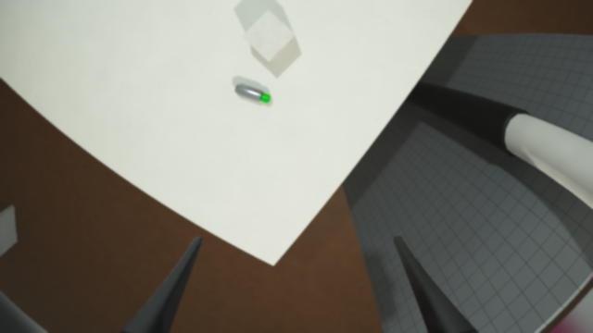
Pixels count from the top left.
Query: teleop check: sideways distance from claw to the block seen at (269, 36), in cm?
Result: left 3.5 cm
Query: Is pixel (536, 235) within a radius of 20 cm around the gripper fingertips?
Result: no
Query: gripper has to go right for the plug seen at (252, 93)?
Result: no
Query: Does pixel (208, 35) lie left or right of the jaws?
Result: left
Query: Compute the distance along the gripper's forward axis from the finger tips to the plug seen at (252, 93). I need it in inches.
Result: 10.6 in
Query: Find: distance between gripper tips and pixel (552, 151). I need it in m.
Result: 0.384 m
